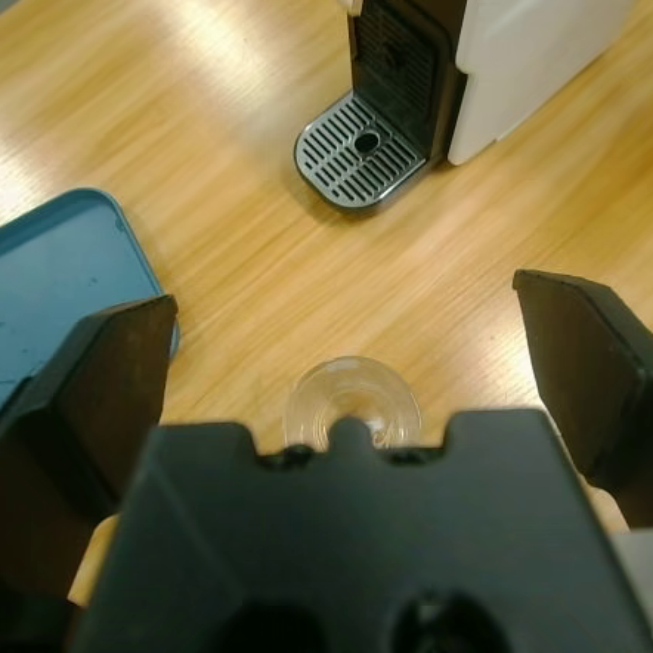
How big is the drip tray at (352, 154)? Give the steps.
Physical size ≈ 7.4 cm
Edge pixels: (320, 193), (389, 124)
Apparent size = sqrt((389 - 320)^2 + (193 - 124)^2) = 98 px
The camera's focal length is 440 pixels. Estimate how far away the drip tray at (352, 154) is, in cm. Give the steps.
Distance = focal length * physical size / apparent size = 440 * 7.4 / 98 = 33.2 cm
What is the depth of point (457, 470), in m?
0.051
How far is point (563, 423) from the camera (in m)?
0.097
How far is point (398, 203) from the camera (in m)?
0.339
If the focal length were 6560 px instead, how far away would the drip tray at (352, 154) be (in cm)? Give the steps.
Distance = focal length * physical size / apparent size = 6560 * 7.4 / 98 = 495.3 cm
